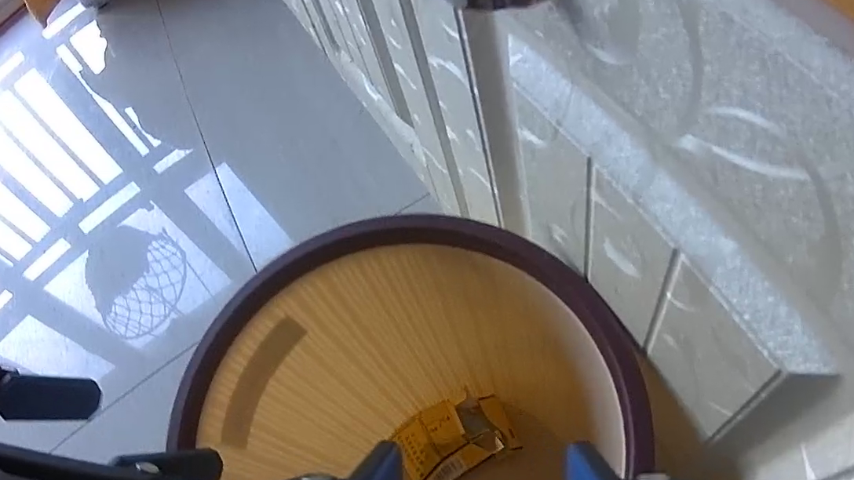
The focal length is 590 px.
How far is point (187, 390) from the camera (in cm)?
28.6
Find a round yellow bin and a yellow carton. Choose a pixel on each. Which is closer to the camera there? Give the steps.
Round yellow bin: pixel (383, 319), depth ≈ 38.3 cm
Yellow carton: pixel (448, 436), depth ≈ 48.2 cm
Depths: 38.3 < 48.2
Answer: round yellow bin
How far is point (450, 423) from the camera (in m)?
0.487
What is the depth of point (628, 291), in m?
0.243
